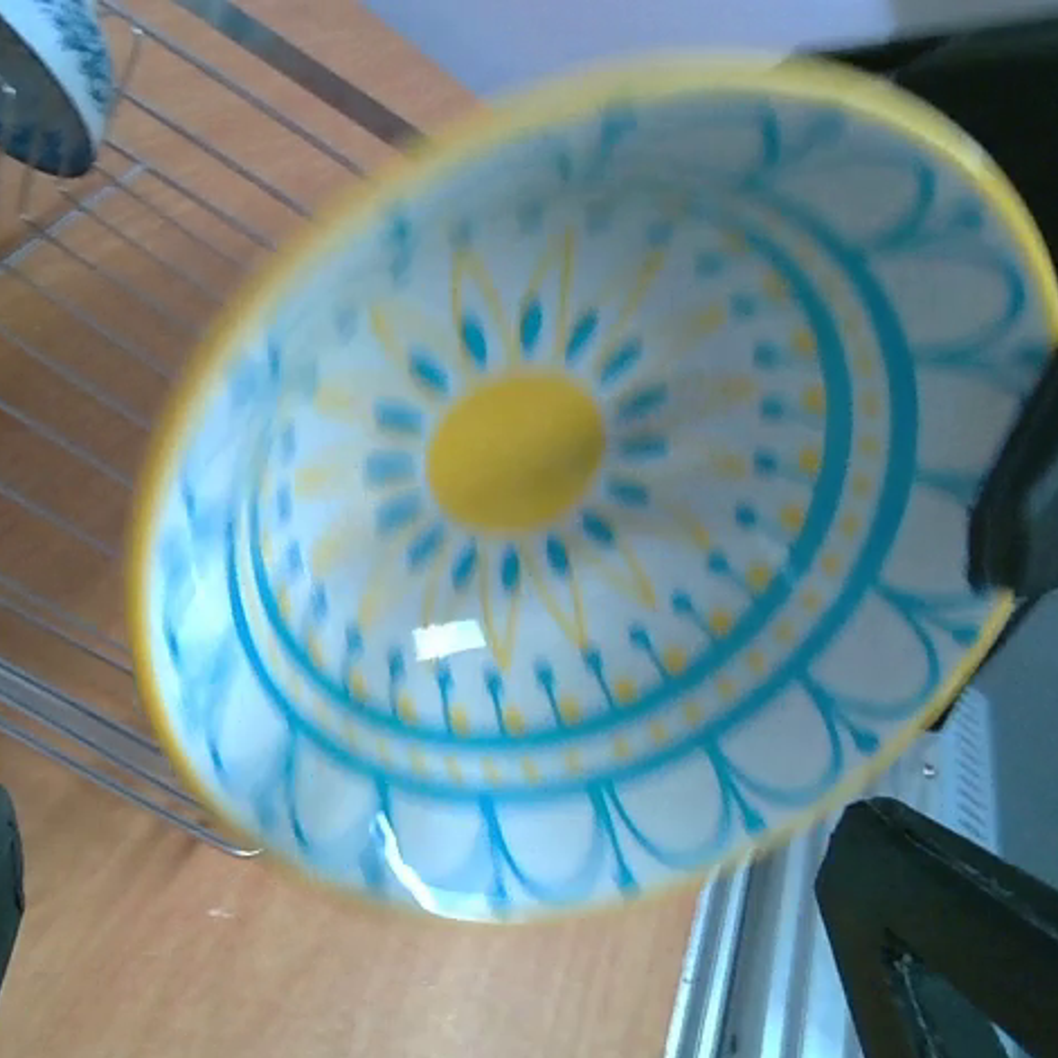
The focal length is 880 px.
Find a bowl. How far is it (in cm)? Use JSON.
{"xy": [548, 539], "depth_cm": 16.0}
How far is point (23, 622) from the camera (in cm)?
29.6
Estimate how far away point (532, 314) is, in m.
0.138
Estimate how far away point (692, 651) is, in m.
0.153
